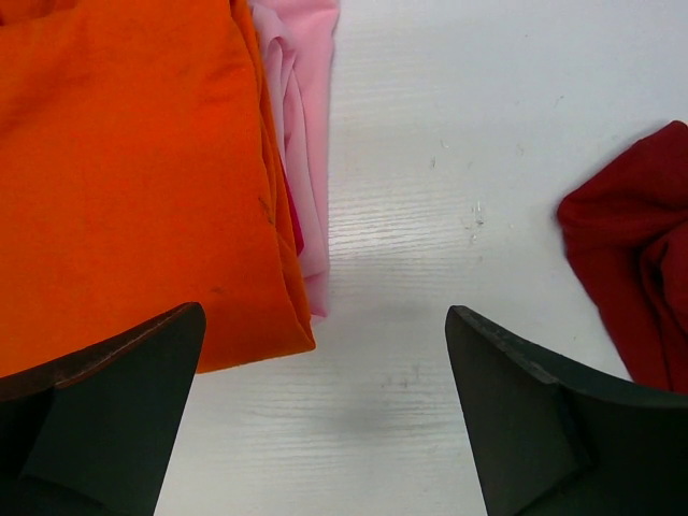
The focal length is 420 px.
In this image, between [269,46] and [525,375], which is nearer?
[525,375]

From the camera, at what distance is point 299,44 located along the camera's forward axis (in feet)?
0.80

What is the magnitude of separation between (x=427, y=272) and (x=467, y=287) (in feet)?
0.08

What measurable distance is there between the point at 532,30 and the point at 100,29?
0.760ft

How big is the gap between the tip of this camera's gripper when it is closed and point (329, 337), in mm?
106

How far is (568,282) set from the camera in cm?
24.4

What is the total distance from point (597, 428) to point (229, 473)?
0.24 m

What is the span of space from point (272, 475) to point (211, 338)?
0.12 m

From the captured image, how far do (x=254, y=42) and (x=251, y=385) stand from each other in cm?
18.6

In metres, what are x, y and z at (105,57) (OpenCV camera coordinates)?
(-0.107, -0.095, 0.190)

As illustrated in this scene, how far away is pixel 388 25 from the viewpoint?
0.820ft

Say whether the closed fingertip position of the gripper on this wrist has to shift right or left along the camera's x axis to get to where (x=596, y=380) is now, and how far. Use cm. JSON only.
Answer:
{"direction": "right", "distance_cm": 5.5}

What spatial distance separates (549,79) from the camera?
24.5 centimetres

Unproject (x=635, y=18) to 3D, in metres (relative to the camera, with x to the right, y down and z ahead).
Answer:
(0.173, -0.143, 0.243)

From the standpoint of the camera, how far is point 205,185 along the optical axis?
0.18 metres

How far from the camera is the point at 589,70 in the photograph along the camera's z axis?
0.800 ft

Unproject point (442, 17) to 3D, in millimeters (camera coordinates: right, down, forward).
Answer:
(61, -148, 248)

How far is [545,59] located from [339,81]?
12.2cm

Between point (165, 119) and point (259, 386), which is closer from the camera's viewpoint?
point (165, 119)

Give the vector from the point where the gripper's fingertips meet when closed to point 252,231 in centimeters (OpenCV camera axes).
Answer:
(-3.1, -3.1, 2.5)

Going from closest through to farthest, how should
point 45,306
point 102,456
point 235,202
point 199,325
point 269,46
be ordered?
point 102,456
point 199,325
point 235,202
point 45,306
point 269,46

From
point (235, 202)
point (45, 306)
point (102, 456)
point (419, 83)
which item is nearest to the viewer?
point (102, 456)

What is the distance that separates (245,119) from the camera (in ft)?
0.59

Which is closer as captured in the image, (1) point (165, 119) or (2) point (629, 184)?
(1) point (165, 119)

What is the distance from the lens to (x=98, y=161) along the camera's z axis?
195mm

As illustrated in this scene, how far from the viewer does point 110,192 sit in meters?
0.19

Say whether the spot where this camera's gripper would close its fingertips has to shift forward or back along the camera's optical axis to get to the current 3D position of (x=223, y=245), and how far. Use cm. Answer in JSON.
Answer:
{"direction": "forward", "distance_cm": 2.7}
